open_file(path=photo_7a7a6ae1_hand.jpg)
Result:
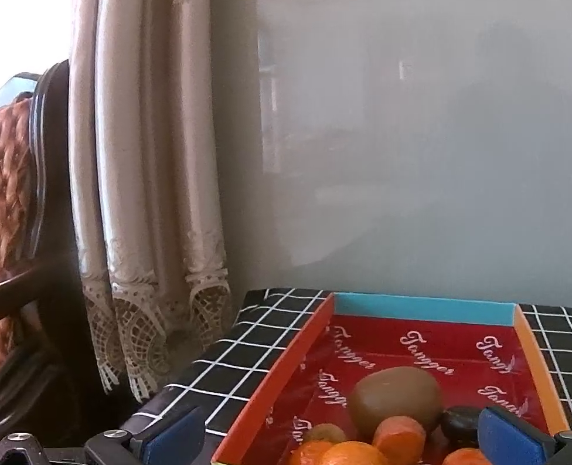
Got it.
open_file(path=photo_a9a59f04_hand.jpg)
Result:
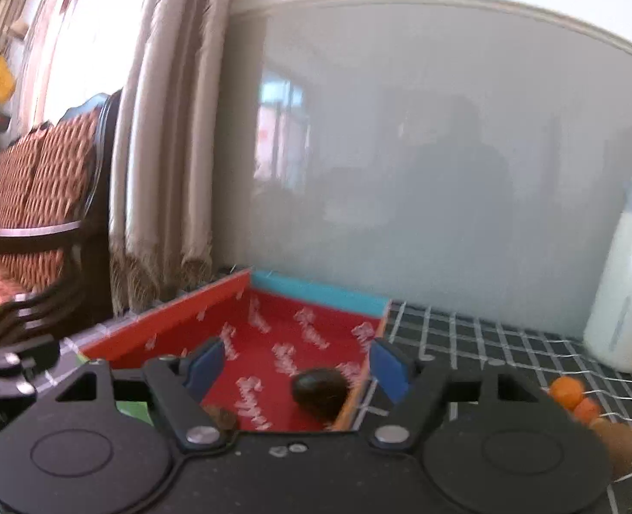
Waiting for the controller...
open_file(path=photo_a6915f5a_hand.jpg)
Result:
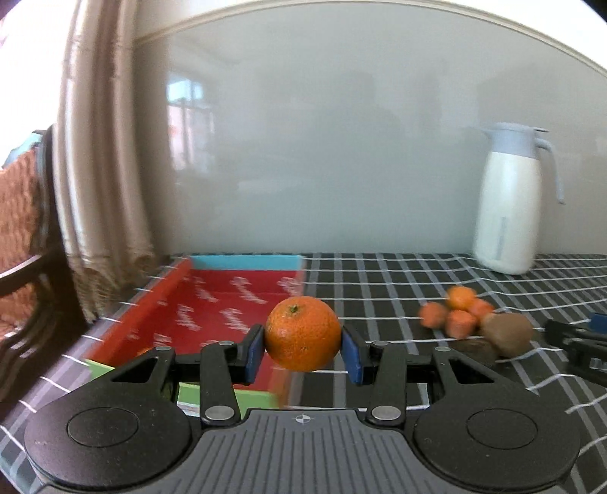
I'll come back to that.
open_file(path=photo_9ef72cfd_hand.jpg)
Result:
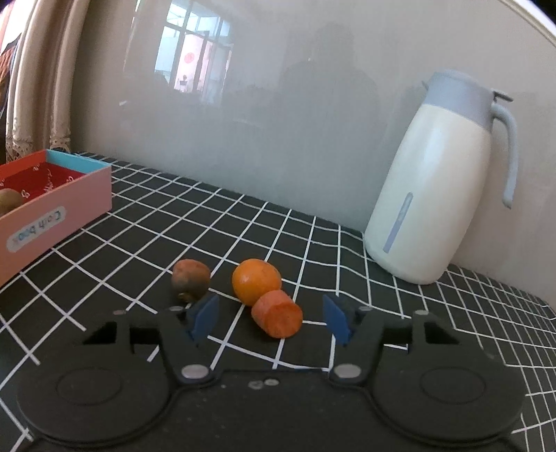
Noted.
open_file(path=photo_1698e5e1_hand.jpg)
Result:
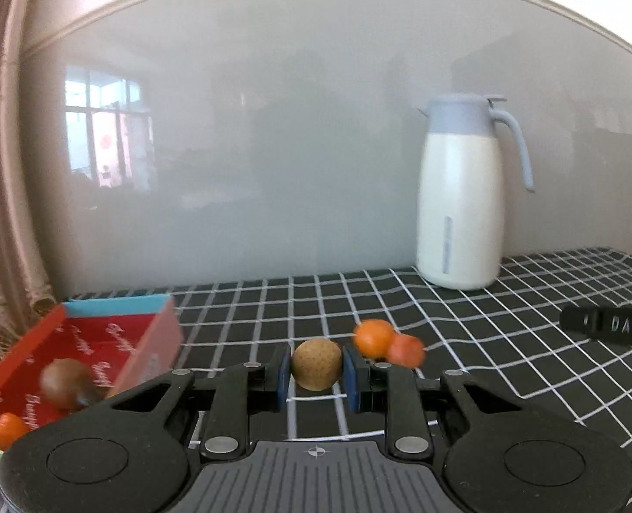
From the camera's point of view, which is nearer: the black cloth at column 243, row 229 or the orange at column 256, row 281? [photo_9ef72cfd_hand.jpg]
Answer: The orange
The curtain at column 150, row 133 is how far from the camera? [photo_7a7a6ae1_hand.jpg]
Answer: 554 mm
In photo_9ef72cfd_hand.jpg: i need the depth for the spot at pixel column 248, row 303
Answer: 190 mm
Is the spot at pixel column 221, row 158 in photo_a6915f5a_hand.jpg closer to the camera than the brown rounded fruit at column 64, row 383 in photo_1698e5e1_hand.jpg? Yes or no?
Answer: No
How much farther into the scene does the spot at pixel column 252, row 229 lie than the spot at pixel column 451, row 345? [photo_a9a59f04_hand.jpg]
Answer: 237 mm
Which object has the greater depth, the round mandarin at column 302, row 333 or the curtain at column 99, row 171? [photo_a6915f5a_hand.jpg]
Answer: The curtain
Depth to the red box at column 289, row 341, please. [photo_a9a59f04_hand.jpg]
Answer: 326 mm
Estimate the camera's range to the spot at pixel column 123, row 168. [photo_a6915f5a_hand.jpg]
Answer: 477 mm
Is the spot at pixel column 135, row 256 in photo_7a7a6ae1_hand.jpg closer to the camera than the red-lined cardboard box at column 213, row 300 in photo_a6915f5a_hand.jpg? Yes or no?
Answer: No
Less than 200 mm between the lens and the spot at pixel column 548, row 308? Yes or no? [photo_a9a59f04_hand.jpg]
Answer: No
